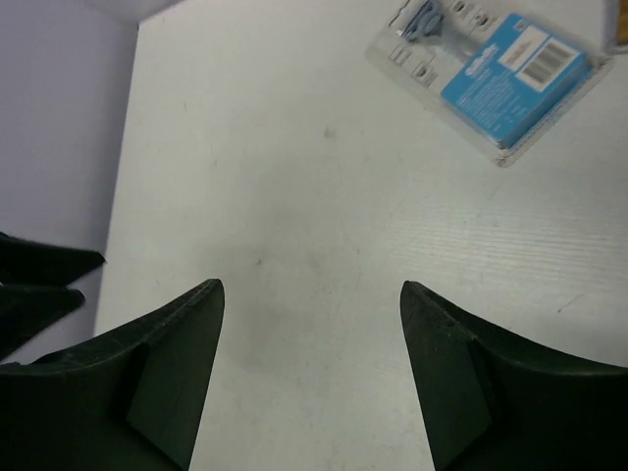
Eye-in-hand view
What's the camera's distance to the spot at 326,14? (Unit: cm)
44.7 centimeters
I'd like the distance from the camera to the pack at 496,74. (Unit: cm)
30.0 centimeters
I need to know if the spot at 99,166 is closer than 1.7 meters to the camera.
yes
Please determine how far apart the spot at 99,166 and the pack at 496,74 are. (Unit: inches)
27.7 inches
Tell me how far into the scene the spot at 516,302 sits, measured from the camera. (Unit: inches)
11.5 inches
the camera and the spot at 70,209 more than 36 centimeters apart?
yes
